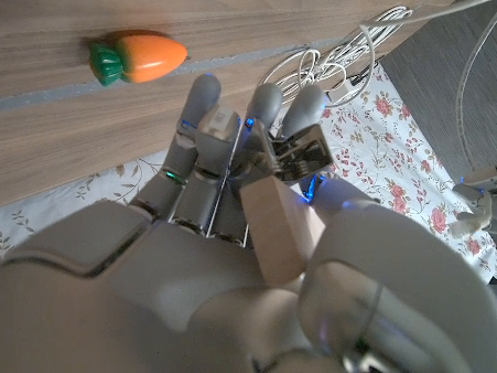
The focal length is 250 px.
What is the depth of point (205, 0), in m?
0.240
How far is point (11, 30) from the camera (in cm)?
17.6
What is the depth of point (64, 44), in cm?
20.6
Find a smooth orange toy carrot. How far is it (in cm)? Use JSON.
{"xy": [143, 56], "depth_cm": 22.4}
